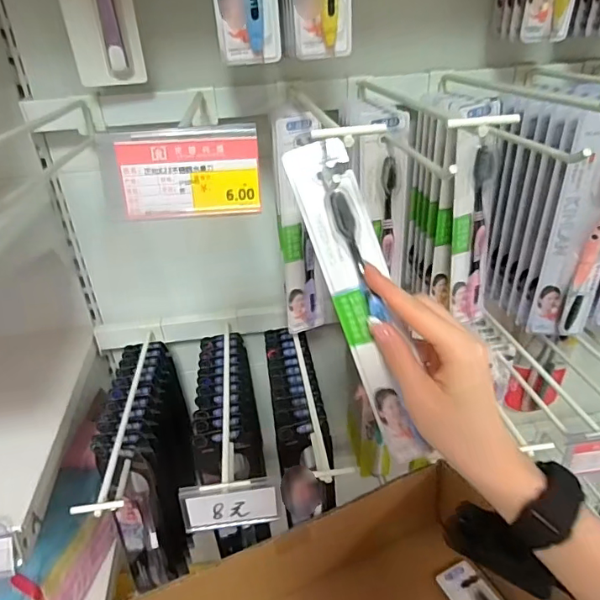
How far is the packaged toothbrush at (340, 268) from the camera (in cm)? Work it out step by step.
Edges: (310, 142), (422, 458)
Physical span parallel to the image plane ≈ 23.4 cm
Apparent span = √((422 - 310)² + (458 - 142)²) = 335 px
Focal length ≈ 490 px
Distance = focal length × physical span / apparent span = 490 × 23.4 / 335 = 34.2 cm
